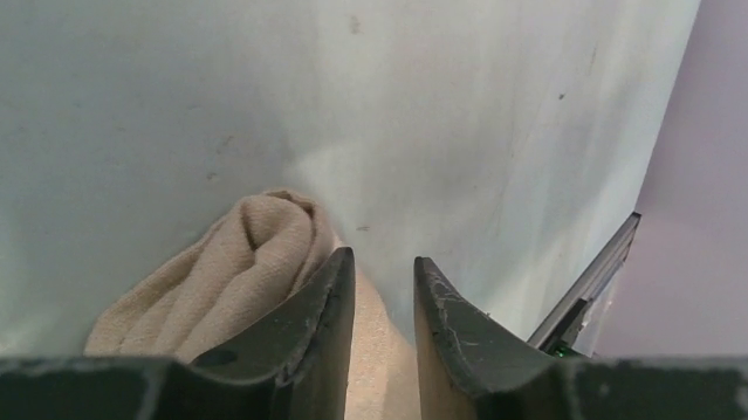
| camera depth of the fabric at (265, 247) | 140 mm |
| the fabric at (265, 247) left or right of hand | Left |
